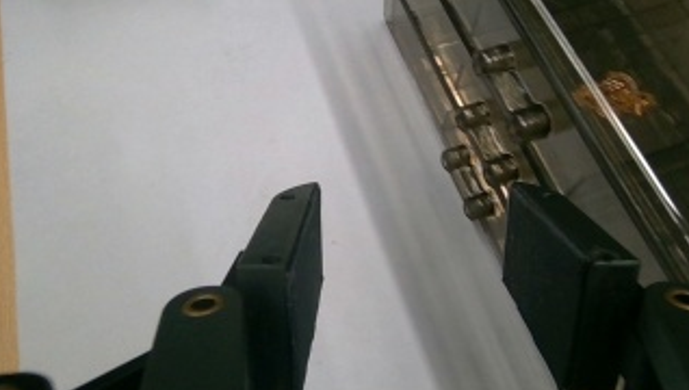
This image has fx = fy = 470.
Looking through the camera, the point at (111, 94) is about 10.2 in away.
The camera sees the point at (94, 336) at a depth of 8.3 in.
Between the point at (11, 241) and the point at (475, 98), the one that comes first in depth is the point at (475, 98).
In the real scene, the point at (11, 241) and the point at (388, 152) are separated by 7.3 in, point to point.
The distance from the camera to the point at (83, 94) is 10.2 in.
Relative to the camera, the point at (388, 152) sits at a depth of 9.4 in.
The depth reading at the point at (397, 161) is 9.3 in.
